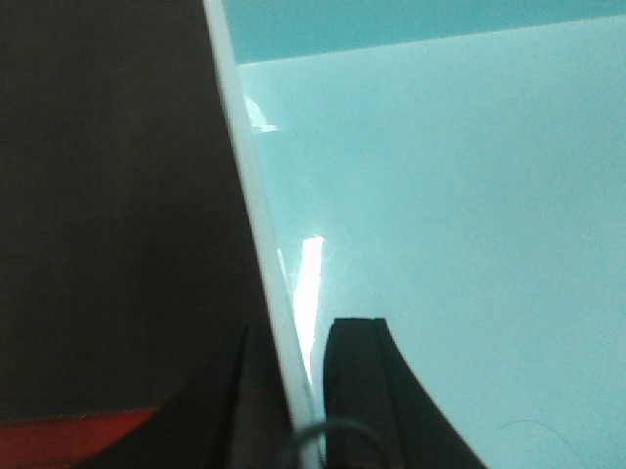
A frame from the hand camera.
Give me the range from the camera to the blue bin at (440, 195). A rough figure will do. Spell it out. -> nine inches
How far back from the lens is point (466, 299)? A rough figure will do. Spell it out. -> eight inches
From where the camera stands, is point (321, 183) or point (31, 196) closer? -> point (321, 183)
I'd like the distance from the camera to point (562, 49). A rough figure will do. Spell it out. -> ten inches
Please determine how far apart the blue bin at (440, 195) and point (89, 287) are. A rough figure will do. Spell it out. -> twelve inches
